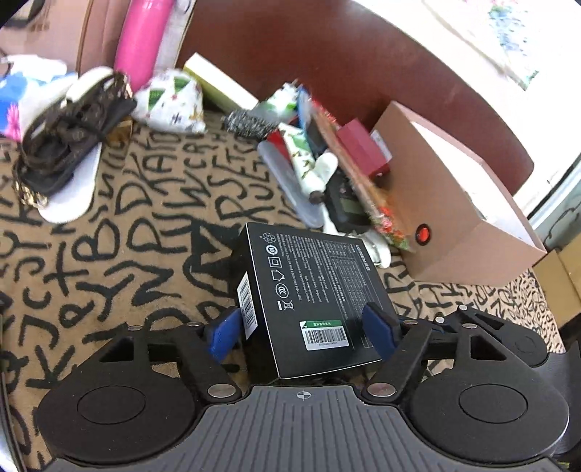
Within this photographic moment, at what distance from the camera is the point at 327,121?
0.336 meters

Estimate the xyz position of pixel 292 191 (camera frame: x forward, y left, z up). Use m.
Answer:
(0.287, 0.009, 0.059)

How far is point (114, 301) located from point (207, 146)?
210mm

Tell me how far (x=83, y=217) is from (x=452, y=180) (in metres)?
0.365

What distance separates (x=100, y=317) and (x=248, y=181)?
0.200m

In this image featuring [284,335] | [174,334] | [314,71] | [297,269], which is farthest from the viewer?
[314,71]

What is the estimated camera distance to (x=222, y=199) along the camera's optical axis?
24.8 cm

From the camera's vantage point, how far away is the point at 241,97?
0.326m

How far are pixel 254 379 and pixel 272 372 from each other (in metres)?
0.024

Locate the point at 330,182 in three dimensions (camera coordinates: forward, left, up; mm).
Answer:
(291, -33, 70)

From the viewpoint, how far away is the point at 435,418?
0.046 m

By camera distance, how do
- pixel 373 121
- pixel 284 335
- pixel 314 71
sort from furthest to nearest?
pixel 373 121, pixel 314 71, pixel 284 335

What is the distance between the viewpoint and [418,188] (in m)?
0.315

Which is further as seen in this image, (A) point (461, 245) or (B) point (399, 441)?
(A) point (461, 245)

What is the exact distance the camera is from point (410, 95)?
0.392 meters

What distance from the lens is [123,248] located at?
0.570 ft

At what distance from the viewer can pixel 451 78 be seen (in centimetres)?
36.2

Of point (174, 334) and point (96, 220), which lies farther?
point (96, 220)

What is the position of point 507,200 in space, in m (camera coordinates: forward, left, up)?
(0.437, -0.426, 0.095)

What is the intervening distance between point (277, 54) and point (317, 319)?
0.375 meters

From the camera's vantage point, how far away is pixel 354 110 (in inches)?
16.23

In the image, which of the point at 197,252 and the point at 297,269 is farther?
the point at 197,252

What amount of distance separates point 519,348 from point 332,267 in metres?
0.151
